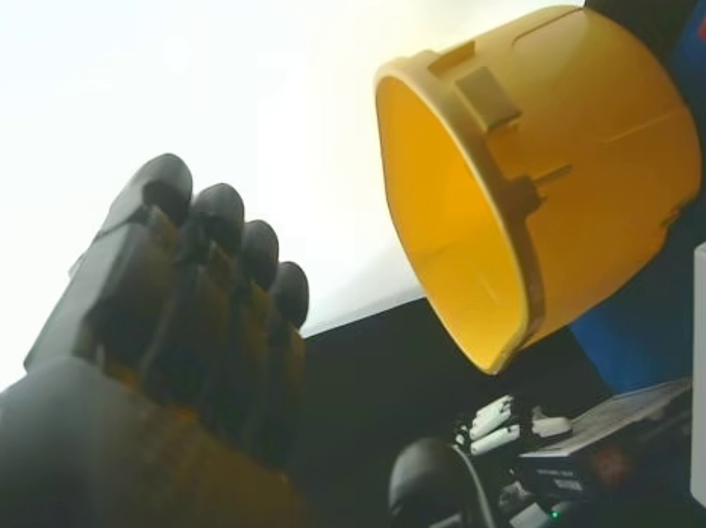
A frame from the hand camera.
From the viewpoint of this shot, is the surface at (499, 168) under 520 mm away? Yes.
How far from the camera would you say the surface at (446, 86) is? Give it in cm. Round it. 24
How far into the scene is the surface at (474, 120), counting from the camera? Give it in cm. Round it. 24
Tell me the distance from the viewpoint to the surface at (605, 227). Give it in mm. 261
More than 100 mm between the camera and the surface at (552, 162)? Yes.
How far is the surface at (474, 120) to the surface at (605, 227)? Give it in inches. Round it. 3
